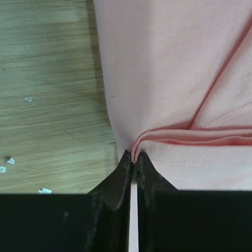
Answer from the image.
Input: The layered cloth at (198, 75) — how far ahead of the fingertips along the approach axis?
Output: 0.025 m.
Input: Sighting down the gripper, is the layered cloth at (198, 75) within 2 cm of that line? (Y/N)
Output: N.
